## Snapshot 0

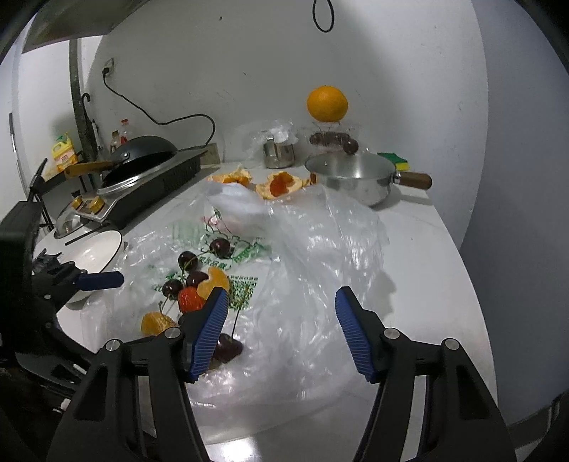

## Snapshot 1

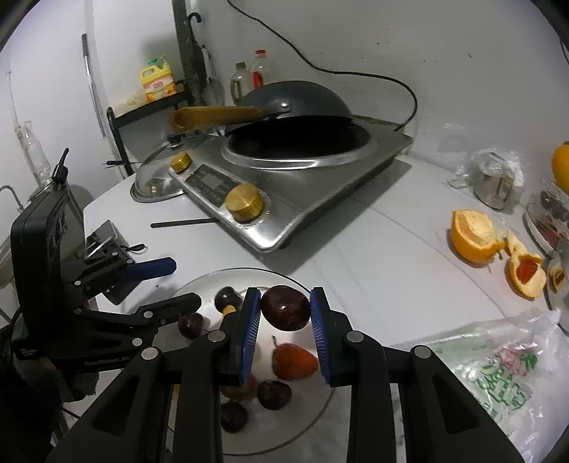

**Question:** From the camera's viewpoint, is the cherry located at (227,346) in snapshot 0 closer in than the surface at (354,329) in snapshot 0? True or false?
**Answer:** False.

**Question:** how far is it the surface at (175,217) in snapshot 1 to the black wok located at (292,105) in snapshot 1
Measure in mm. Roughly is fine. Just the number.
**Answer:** 299

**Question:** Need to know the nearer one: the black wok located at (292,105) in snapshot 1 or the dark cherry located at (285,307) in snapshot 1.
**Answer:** dark cherry

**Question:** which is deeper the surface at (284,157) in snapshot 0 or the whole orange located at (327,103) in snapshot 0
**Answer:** surface at (284,157) in snapshot 0

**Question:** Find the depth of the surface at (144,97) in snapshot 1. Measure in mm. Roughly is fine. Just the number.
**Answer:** 716

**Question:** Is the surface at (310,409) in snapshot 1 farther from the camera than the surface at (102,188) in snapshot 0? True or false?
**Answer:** False.

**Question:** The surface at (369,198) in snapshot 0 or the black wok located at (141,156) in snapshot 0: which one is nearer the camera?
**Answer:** surface at (369,198) in snapshot 0

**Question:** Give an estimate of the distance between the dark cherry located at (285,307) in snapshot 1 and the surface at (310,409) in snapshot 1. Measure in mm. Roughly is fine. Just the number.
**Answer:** 102

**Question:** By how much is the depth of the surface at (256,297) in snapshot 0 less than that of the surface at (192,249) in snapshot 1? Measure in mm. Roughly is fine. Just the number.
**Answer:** 86

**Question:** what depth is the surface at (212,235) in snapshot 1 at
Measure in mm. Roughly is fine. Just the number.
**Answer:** 335

